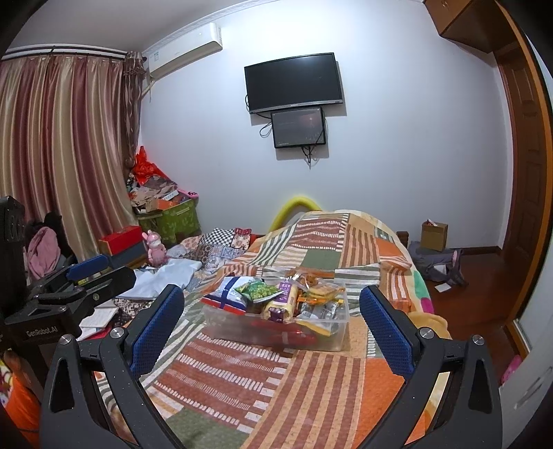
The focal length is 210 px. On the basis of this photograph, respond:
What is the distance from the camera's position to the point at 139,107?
5.753 ft

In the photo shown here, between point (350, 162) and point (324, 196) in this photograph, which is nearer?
point (350, 162)

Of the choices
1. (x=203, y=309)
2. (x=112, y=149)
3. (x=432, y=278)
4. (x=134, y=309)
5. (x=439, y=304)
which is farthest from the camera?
(x=112, y=149)

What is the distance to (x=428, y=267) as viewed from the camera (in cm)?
119.5

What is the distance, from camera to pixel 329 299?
350 mm

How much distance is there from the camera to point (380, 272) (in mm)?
491

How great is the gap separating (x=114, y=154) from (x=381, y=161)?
2316 millimetres

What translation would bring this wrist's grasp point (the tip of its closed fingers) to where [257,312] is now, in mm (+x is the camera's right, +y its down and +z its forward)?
(-22, 104, 211)

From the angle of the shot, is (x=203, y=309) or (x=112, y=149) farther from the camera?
(x=112, y=149)

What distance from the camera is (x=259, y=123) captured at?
1582 millimetres

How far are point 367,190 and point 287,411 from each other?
5.258ft

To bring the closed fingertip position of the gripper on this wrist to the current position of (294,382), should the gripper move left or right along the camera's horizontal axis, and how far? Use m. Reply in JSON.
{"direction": "right", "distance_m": 0.036}

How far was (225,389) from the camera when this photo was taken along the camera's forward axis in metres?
0.252

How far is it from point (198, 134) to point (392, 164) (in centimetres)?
167.8

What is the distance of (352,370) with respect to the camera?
0.877 ft

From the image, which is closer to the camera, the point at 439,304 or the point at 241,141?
the point at 439,304

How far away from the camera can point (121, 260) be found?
104.1 centimetres

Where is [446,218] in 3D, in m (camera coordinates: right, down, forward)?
(1.511, -0.091, 1.373)

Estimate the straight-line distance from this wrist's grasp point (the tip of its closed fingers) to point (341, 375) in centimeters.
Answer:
25.5

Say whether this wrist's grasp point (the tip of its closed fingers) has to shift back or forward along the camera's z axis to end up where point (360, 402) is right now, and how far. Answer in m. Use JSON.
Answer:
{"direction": "forward", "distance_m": 0.072}

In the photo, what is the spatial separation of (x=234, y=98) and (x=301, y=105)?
59.4 cm

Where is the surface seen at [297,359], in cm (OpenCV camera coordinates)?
(4.5, 21.9, 30.9)

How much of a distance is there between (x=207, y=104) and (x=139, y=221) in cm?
122.3

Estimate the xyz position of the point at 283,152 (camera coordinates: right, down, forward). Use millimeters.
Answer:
(107, -608, 1616)

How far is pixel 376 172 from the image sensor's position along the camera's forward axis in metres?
1.456

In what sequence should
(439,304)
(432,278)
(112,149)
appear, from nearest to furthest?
(439,304)
(432,278)
(112,149)

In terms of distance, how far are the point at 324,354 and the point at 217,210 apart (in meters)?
1.804
